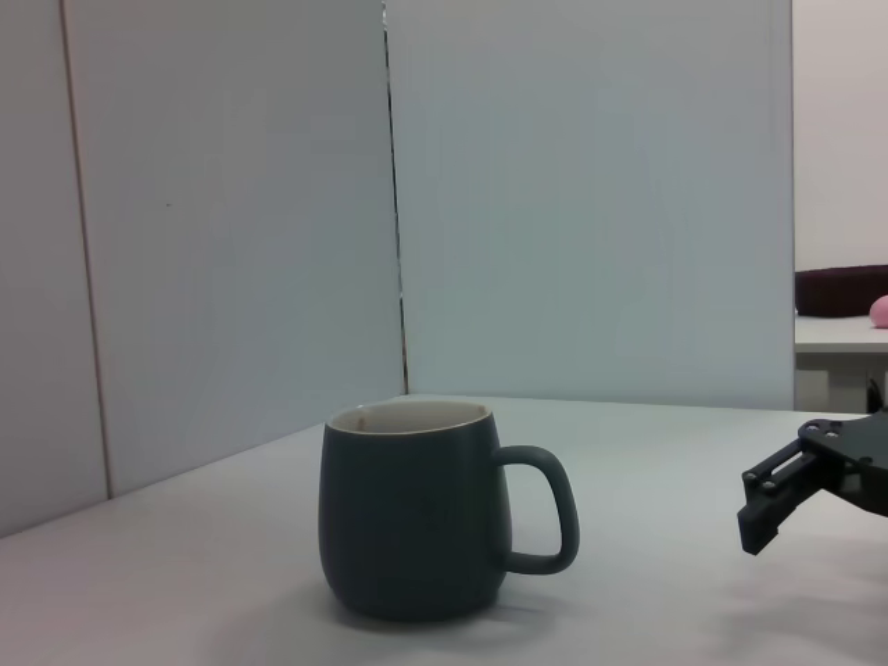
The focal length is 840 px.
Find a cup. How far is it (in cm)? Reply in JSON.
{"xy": [414, 521], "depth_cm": 36.9}
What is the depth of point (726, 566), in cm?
42.3
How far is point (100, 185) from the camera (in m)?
0.58
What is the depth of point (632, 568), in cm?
42.7
